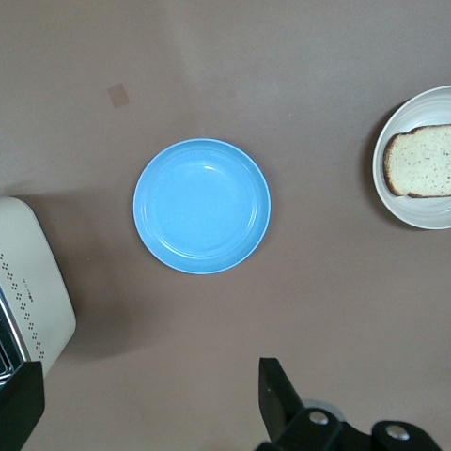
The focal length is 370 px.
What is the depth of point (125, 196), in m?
0.55
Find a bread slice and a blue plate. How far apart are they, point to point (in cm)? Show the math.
Bread slice: at (427, 160), depth ≈ 51.0 cm
Blue plate: at (202, 196), depth ≈ 54.1 cm
Gap across the image ≈ 32.1 cm
Depth gap = 54.1 - 51.0 = 3.1 cm
Total distance = √(gap across the image² + depth gap²) = √(32.1² + 3.1²) = 32.2 cm
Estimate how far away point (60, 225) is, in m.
0.56
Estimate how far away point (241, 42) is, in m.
0.51
